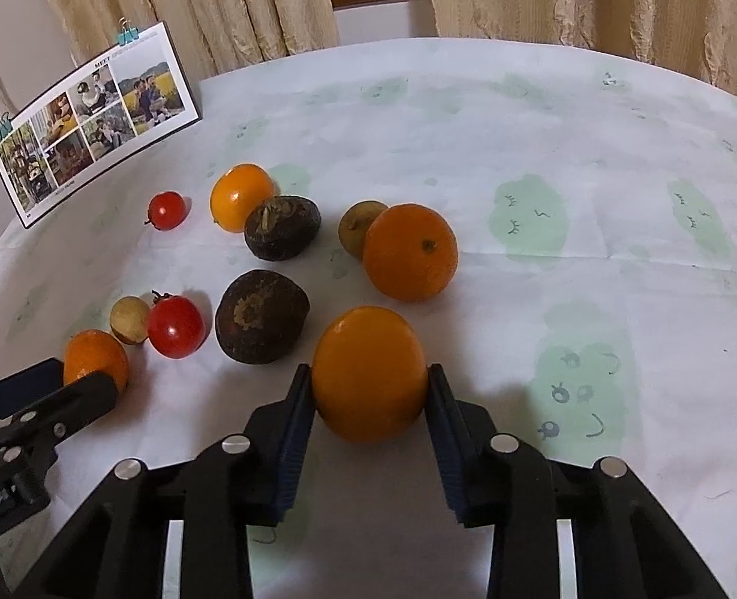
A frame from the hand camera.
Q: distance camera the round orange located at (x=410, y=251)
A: The round orange located at (x=410, y=251) sits about 0.138 m away.
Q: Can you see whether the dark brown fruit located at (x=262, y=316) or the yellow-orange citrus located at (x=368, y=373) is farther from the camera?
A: Probably the dark brown fruit.
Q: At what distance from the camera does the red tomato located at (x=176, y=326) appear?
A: It's roughly 0.150 m from the lens.
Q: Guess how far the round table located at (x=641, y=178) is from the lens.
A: The round table located at (x=641, y=178) sits about 0.183 m away.
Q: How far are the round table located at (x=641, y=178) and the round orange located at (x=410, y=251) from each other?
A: Estimated: 0.180 m.
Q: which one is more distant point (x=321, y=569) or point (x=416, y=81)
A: Point (x=416, y=81) is further away.
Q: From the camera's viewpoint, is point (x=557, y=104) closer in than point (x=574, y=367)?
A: no
